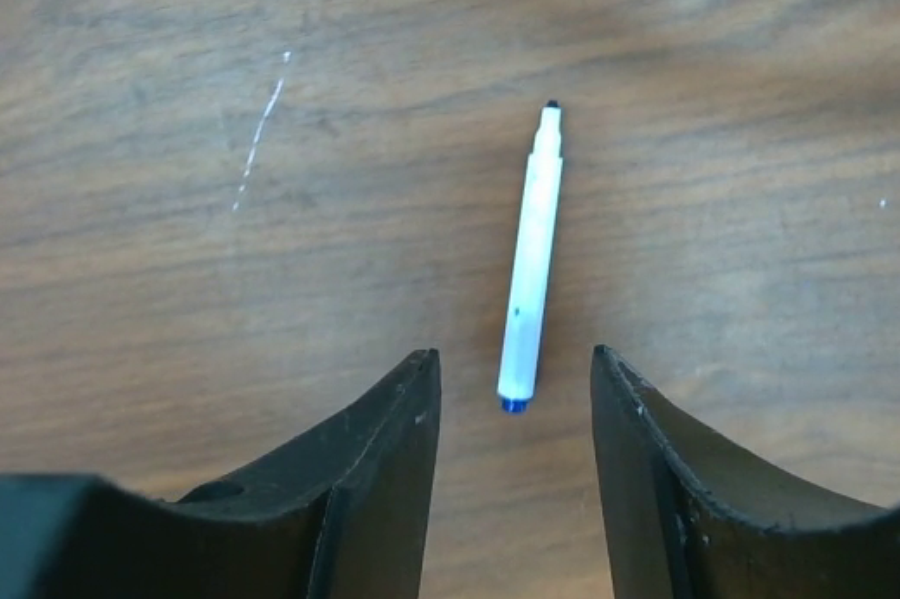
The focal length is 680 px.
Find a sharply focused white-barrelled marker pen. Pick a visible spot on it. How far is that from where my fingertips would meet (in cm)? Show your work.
Where the fingertips would meet: at (512, 366), depth ≈ 14.9 cm
Sharply focused white-barrelled marker pen: at (546, 161), depth ≈ 17.9 cm
Forward = object depth − fingertip depth = 17.9 − 14.9 = 3.0 cm
Right of the fingertips ≈ 0.8 cm
Down from the fingertips ≈ -5.0 cm
Total distance = √(forward² + right² + down²) = √(3.0² + 0.8² + (-5.0)²) = 5.9 cm
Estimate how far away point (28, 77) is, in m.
0.18
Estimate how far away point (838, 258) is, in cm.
18.8
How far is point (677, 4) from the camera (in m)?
0.17
